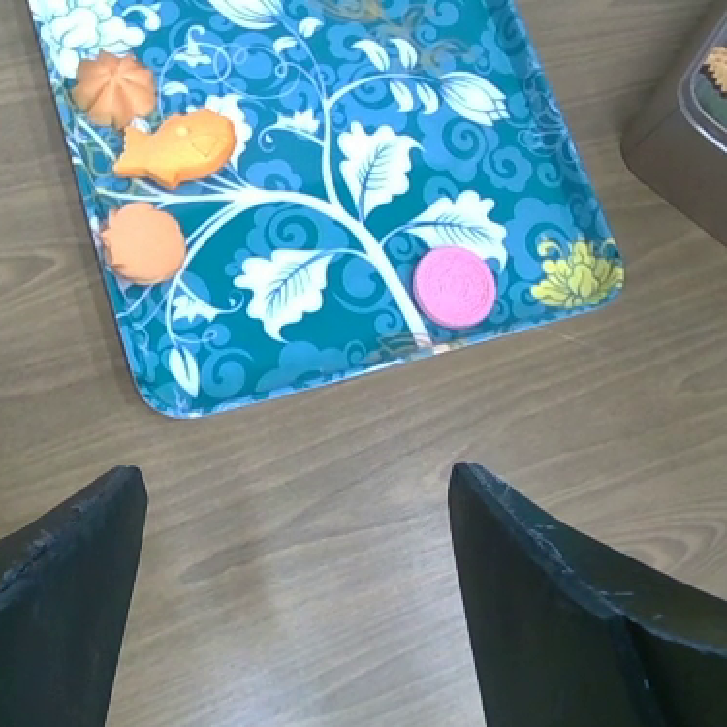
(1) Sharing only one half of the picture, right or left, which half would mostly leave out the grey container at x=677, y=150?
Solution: Left
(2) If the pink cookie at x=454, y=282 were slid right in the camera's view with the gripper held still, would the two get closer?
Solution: No
